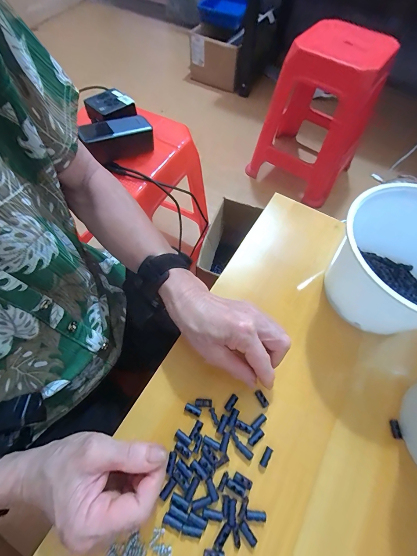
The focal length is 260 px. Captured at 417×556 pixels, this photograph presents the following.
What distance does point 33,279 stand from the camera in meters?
0.247

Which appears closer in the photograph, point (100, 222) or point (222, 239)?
point (100, 222)

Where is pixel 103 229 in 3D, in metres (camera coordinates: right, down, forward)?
(-0.125, -0.058, 0.311)

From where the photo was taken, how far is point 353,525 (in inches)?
10.06

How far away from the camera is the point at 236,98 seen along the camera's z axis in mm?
1482

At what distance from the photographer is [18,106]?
20.5 centimetres

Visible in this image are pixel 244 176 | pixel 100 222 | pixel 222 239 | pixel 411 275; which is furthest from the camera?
pixel 244 176

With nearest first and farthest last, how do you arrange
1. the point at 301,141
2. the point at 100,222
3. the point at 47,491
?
1. the point at 47,491
2. the point at 100,222
3. the point at 301,141

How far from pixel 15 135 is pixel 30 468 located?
0.275 metres

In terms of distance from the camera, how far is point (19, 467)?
0.714ft

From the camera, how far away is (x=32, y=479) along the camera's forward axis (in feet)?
0.691

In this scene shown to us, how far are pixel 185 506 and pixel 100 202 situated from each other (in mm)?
323

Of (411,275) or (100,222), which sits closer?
(100,222)

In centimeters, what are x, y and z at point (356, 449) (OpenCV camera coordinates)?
(15.8, 18.3, 27.9)

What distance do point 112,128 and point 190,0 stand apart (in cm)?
195.2

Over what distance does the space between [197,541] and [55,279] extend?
0.281m

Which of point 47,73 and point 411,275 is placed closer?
point 47,73

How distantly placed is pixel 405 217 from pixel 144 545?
0.444 meters

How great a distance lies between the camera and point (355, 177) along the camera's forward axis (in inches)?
54.06

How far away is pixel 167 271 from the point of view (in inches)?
11.15

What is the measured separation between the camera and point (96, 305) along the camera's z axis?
0.346 meters

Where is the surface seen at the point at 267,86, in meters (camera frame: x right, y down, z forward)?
(0.330, -1.079, 1.471)

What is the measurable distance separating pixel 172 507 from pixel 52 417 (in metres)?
0.184
